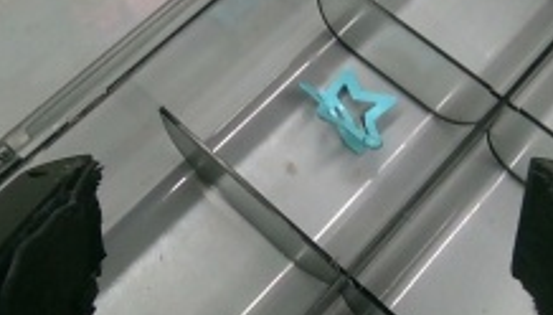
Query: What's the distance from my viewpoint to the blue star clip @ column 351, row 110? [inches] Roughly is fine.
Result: Its depth is about 6 in.
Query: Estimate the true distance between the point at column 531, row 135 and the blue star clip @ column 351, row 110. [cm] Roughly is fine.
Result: It comes to 5 cm.
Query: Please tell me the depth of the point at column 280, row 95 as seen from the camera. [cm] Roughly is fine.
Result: About 16 cm.
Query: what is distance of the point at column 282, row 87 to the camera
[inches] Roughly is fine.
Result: Approximately 6 in.
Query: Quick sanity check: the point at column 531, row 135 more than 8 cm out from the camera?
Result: yep
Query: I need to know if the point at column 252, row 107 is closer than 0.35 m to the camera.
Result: yep
